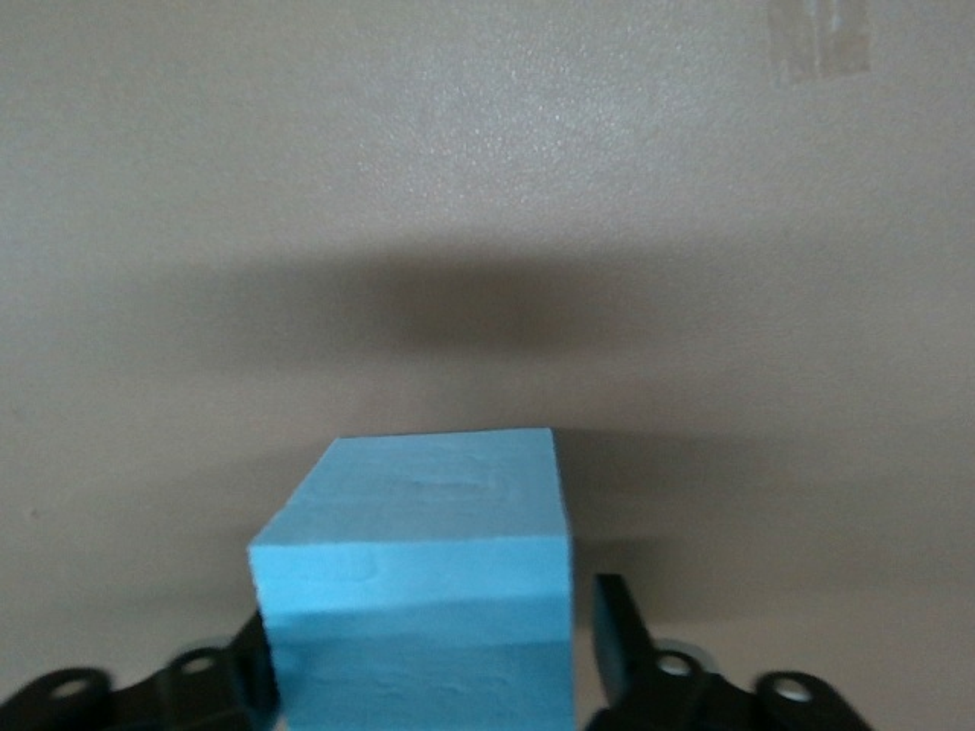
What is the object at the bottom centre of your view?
It is a light blue block.
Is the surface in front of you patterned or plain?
It is mostly plain, with a fine speckled sheen where the light catches it.
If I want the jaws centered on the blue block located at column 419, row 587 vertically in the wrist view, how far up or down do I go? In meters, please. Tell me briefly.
The blue block located at column 419, row 587 is 0.029 m up.
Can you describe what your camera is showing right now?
A light blue block sits between my two black gripper fingers, above a plain greyish-beige surface. Soft shadows fall across the surface, and a patch of what looks like tape is near its edge.
